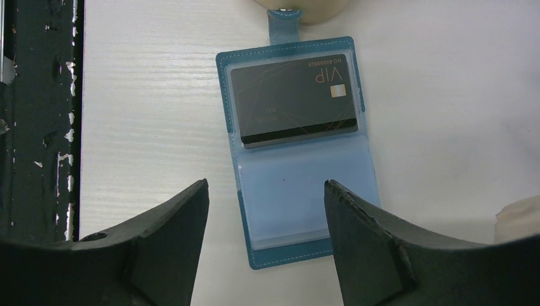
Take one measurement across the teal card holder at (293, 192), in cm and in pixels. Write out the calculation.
True size: about 10.2 cm
Edges: (229, 145), (366, 123)
Apparent size = sqrt((366 - 229)^2 + (145 - 123)^2) = 139 px
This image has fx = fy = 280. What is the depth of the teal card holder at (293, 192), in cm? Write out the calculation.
Depth = focal length * true size / apparent size = 280 * 10.2 / 139 = 20.5 cm
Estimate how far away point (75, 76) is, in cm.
19.5
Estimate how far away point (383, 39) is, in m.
0.21
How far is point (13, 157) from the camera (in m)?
0.19
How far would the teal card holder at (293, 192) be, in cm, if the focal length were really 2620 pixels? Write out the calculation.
Depth = focal length * true size / apparent size = 2620 * 10.2 / 139 = 192.3 cm
